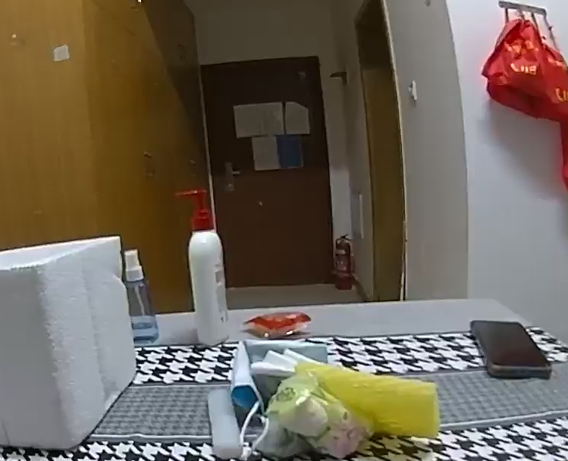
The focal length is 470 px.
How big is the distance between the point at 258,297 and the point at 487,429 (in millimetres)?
3504

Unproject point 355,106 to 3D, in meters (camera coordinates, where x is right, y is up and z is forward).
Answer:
(0.547, 0.939, 3.390)

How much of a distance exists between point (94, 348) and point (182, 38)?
343.5 centimetres

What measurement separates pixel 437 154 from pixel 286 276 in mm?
2636

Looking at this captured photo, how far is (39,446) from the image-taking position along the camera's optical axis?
327 millimetres

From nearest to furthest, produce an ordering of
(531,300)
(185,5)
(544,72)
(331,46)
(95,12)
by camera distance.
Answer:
(544,72) → (531,300) → (95,12) → (185,5) → (331,46)

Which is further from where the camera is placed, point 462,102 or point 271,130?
point 271,130

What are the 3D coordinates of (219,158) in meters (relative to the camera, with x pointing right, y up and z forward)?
(-0.557, 0.656, 4.116)

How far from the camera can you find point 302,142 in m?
4.10

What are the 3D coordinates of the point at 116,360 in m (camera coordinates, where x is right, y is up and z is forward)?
(-0.168, -0.128, 0.433)

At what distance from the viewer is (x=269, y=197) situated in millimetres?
4150

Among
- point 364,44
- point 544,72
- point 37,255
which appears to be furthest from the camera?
point 364,44

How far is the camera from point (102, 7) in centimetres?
170.9

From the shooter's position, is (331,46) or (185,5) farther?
(331,46)

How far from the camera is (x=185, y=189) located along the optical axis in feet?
10.13

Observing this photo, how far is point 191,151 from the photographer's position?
11.145ft

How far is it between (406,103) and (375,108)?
86.7 cm

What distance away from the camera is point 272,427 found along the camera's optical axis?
0.34 metres

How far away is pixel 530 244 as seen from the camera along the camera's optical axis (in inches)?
58.47

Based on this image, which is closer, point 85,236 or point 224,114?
point 85,236

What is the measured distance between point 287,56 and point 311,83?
0.32m

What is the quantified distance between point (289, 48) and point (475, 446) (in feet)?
13.53

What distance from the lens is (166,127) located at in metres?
2.72
